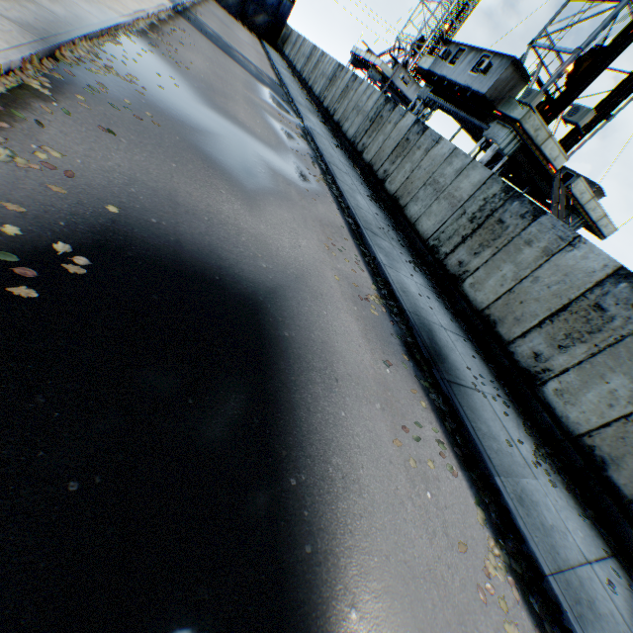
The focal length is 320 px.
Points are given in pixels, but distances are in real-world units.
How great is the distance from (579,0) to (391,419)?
1070 inches

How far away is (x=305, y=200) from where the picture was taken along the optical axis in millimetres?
8844

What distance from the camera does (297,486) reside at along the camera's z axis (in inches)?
117

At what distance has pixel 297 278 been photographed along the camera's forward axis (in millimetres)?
5625

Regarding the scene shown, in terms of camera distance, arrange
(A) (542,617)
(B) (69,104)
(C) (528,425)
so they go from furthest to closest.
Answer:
(C) (528,425)
(B) (69,104)
(A) (542,617)

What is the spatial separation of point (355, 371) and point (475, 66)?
2104 cm

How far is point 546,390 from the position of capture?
7.15m

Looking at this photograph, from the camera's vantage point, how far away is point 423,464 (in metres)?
4.31

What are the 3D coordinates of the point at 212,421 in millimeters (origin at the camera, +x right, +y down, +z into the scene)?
(-956, 965, 2898)

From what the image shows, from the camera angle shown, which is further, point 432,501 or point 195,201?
point 195,201

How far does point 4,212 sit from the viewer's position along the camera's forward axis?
3047mm

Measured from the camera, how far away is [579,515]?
5.54 metres

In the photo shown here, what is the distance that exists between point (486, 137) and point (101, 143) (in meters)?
18.8

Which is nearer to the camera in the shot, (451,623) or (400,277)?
(451,623)

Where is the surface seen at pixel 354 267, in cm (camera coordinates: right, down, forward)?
(92, -119, 768)

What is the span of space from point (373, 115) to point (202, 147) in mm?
14209

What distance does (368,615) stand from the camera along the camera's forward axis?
260 centimetres

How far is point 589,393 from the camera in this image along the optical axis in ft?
21.4

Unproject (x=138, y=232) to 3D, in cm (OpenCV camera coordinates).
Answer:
(-223, -105, 397)

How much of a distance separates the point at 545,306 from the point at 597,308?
39.2 inches

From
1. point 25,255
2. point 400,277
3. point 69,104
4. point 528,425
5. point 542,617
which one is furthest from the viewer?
point 400,277

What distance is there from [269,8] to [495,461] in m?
58.1

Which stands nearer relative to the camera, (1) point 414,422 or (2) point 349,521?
(2) point 349,521
